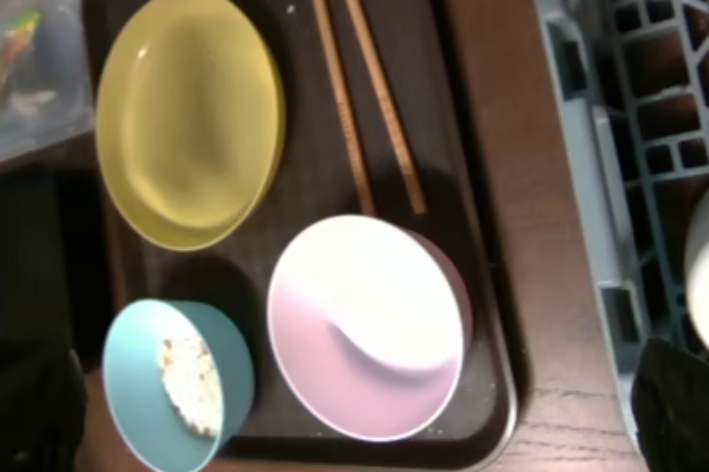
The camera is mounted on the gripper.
How much reach is still needed along the approach axis to get level with the plate @ (191, 98)?
A) 14 inches
B) 6 inches
A)
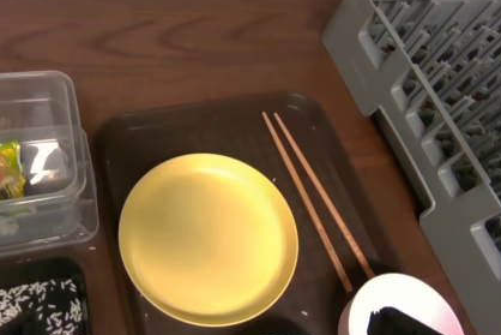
How much reach is still needed along the approach axis to get level with the pink bowl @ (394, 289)?
A) 16 inches
B) 9 inches
B)
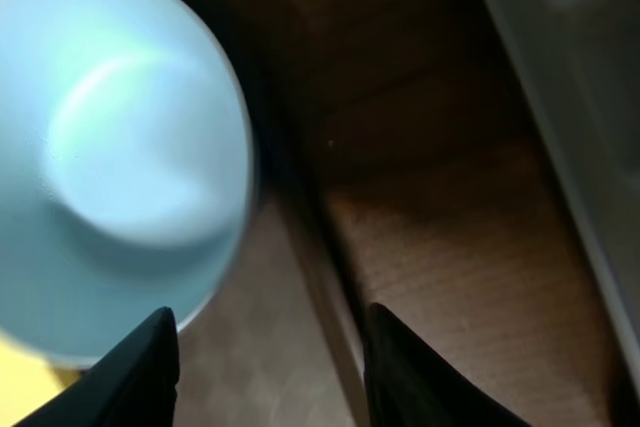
How much reach is still needed along the approach axis to get level with the light-blue bowl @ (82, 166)?
A) 4 inches
B) 6 inches
A)
